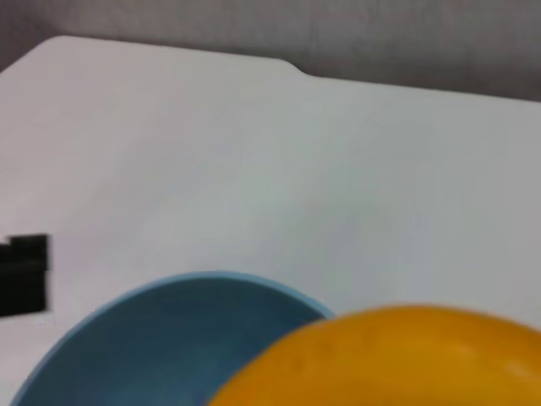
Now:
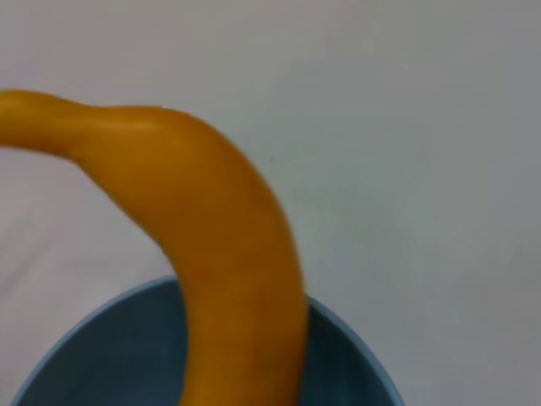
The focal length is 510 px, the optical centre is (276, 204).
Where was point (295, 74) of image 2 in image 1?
[317, 178]
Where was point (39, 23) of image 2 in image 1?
[85, 133]
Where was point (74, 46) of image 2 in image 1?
[119, 153]
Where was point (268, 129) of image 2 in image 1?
[298, 226]
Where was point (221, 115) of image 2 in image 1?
[256, 214]
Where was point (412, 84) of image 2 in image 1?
[418, 186]
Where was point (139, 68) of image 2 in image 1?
[180, 174]
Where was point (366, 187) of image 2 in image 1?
[388, 277]
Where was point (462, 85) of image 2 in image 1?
[462, 187]
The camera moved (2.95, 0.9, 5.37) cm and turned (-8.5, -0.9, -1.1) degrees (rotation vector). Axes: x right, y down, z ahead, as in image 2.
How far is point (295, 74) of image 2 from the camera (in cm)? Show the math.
Match in image 1: (317, 178)
Lens distortion: small
With the camera's turn undone = (317, 178) rotated by (8.5, 0.9, 1.1) degrees = (327, 102)
Shift in x = 327 − 295 = 32 px
Pixels from centre = 327 − 276 = 51 px
Depth = (focal length × move right − pixels from centre × move ahead) ÷ shift = (510 × 2.95 − 51 × 5.37) ÷ 32 = (1504.5 − 273.87) ÷ 32 = 1230.63 ÷ 32 = 38.5 cm
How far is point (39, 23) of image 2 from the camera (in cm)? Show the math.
Match in image 1: (85, 133)
Lens distortion: small
With the camera's turn undone = (85, 133) rotated by (8.5, 0.9, 1.1) degrees = (90, 51)
Shift in x = 90 − 39 = 51 px
Pixels from centre = 90 − 276 = -186 px
Depth = (focal length × move right − pixels from centre × move ahead) ÷ shift = (510 × 2.95 − (-186) × 5.37) ÷ 51 = (1504.5 − (-998.82)) ÷ 51 = 2503.32 ÷ 51 = 49.1 cm
